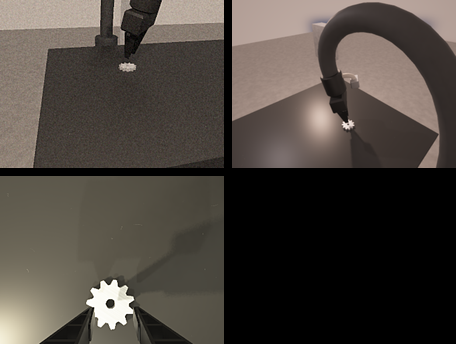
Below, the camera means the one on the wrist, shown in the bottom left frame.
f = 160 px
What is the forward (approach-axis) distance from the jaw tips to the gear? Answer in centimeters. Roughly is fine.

Around 3 centimeters forward.

